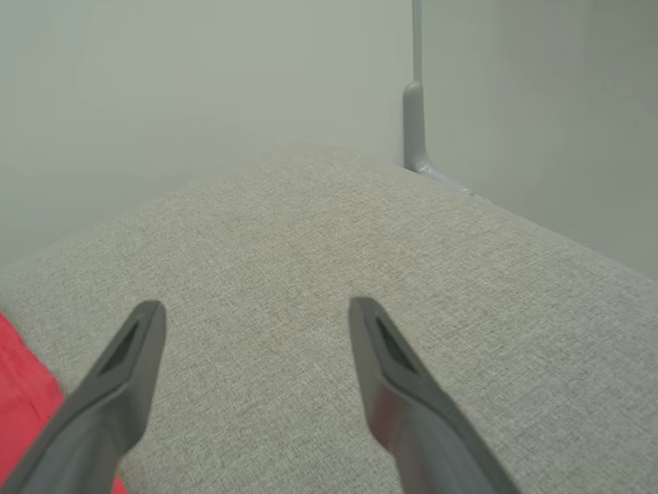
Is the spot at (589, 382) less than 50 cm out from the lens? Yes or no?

yes

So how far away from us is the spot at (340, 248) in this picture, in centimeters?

about 31.2 cm

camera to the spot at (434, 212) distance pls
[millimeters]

about 343 mm

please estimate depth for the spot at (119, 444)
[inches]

about 3.0 in

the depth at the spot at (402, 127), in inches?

about 36.8 in

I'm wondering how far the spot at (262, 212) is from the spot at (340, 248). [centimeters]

about 8.3 cm

